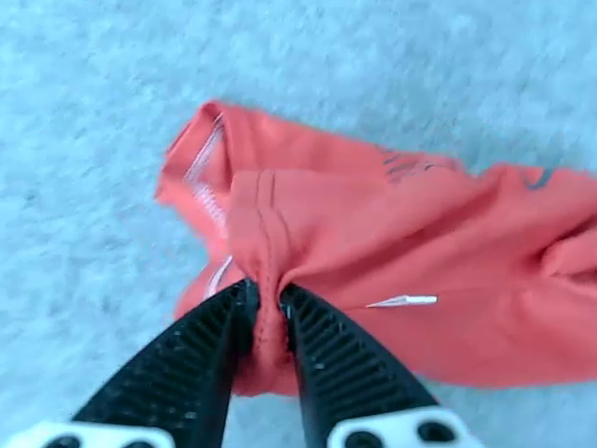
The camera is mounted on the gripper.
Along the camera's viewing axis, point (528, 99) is 28.4 centimetres out.
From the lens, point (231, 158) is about 20.5 centimetres away.
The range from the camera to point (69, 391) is 24.0 centimetres.
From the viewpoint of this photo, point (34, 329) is 23.9 centimetres away.
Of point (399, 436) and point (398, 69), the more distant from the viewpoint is point (398, 69).
